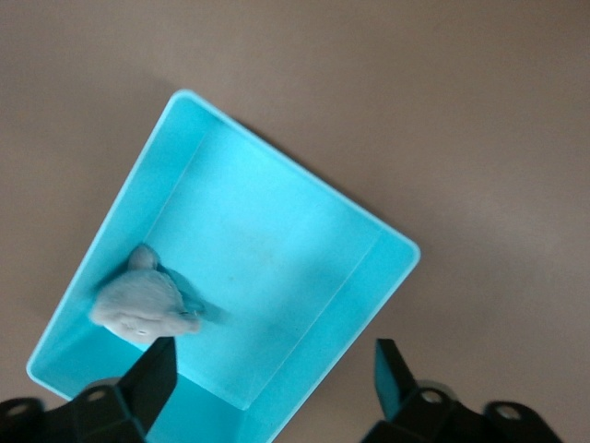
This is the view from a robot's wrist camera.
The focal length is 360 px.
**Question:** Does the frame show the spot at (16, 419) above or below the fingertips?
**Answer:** below

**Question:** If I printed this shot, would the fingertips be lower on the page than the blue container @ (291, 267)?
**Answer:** yes

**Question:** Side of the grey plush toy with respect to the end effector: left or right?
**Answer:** left

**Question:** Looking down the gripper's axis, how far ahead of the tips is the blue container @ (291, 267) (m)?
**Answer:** about 0.249 m

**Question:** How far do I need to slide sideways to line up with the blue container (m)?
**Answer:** 0.003 m right

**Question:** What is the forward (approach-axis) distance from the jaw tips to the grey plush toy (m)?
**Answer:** about 0.187 m

